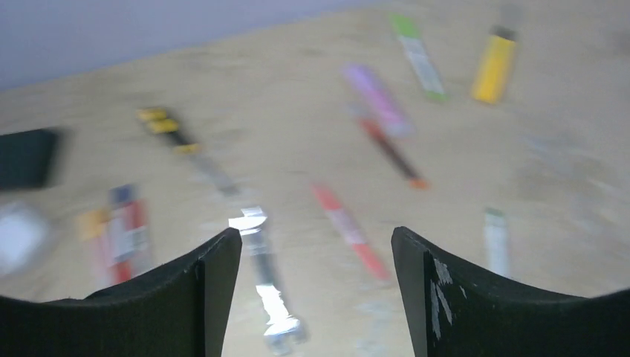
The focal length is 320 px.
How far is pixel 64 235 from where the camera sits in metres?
0.467

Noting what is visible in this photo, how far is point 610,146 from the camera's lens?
0.325 metres

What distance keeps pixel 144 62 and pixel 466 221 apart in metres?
0.547

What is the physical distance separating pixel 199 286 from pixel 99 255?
44.0 centimetres

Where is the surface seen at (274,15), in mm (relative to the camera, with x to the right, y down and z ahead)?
(-69, -250, 480)

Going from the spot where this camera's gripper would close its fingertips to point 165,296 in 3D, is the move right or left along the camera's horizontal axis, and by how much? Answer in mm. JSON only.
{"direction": "left", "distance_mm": 35}

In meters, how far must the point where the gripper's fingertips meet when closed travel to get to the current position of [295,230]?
0.236

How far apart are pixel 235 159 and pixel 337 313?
23.4cm

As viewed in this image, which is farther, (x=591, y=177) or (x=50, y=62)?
(x=50, y=62)

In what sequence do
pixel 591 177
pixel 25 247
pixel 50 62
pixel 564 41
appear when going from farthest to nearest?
pixel 50 62
pixel 25 247
pixel 564 41
pixel 591 177

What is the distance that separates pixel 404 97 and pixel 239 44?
10.69 inches

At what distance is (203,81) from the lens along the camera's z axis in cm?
49.1

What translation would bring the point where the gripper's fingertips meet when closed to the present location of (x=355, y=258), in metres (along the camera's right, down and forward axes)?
(0.040, 0.056, 0.206)

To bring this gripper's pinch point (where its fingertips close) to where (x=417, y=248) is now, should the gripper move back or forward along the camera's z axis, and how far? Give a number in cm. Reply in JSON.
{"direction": "back", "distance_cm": 3.4}

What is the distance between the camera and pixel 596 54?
355 mm

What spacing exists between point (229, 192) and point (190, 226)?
68mm

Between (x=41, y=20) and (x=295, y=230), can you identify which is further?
(x=41, y=20)

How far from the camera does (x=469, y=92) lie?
1.242 feet

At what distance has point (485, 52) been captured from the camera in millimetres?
389

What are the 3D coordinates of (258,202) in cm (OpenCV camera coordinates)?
(-7.7, 2.4, 40.4)

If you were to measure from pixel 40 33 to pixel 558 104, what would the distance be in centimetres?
71.3

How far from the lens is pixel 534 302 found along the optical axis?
0.198 ft

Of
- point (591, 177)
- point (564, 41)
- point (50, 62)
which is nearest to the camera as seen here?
point (591, 177)

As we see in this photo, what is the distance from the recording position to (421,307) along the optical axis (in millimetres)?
108

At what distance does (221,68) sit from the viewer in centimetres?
48.9

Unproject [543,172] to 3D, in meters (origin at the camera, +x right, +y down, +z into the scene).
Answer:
(0.232, -0.011, 0.332)

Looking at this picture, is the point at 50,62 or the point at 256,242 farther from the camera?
the point at 50,62
